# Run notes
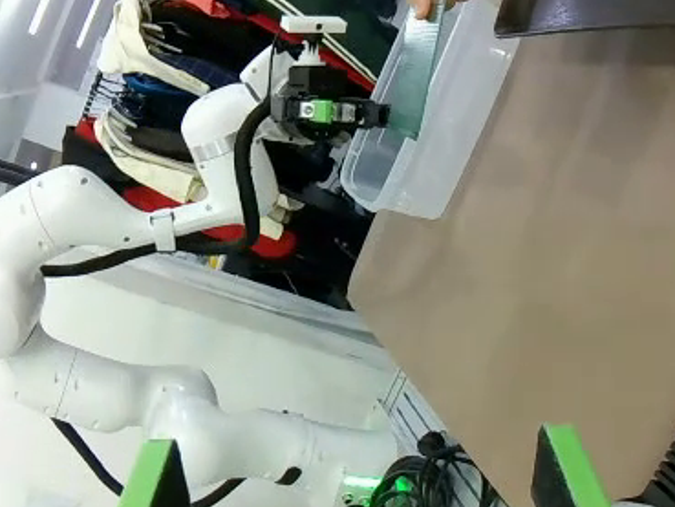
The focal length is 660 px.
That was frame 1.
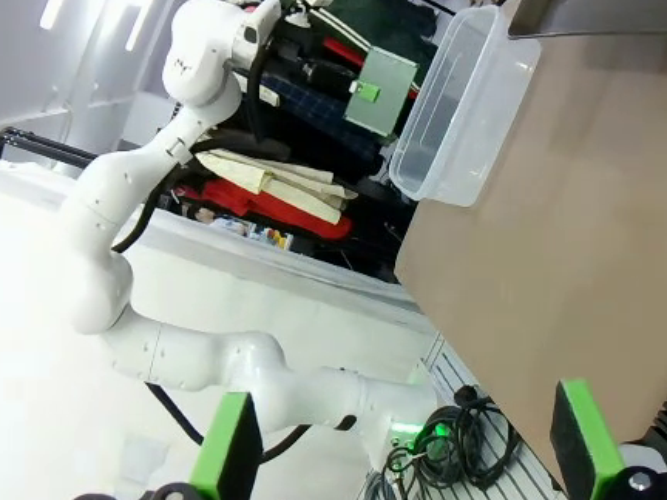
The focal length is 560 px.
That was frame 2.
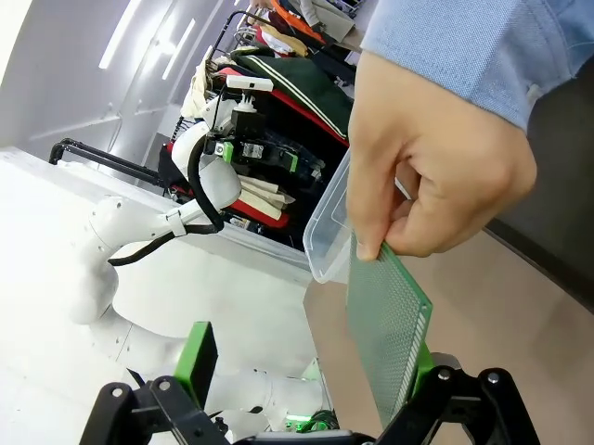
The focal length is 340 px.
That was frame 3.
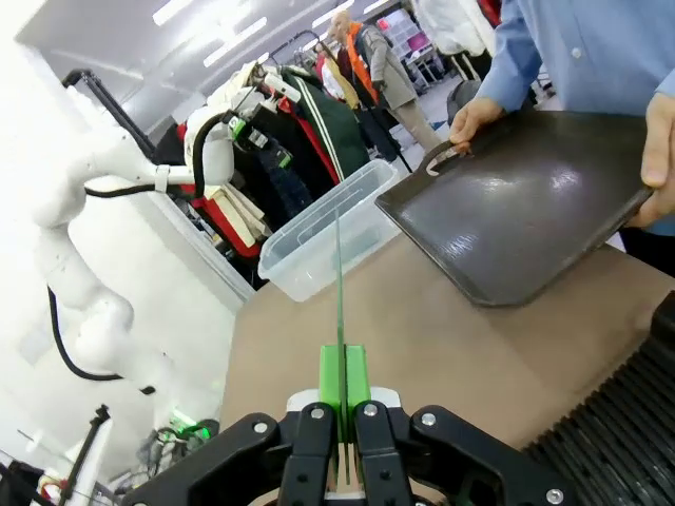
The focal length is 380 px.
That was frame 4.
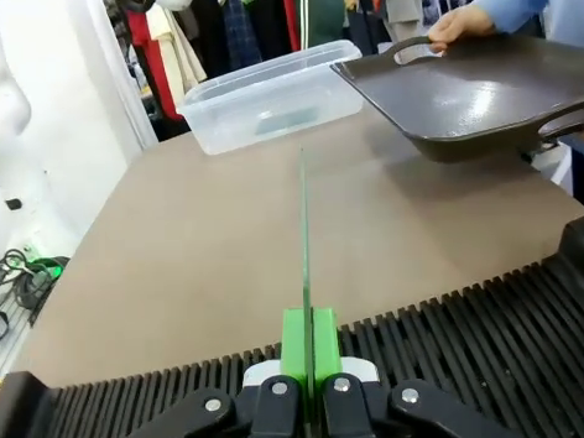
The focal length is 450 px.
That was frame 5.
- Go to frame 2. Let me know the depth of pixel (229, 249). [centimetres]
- Roughly 220.8 cm
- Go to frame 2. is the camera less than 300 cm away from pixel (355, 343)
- Yes
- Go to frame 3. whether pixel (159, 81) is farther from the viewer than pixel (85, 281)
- Yes
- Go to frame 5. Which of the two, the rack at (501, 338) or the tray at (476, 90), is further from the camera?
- The tray
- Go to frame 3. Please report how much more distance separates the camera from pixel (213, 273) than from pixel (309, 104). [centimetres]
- Roughly 27.4 cm
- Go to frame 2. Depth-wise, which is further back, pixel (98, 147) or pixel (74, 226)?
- Pixel (98, 147)
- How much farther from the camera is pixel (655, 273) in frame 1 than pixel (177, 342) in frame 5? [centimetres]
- 13.5 cm
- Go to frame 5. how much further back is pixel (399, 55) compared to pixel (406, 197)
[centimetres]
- Roughly 19.6 cm
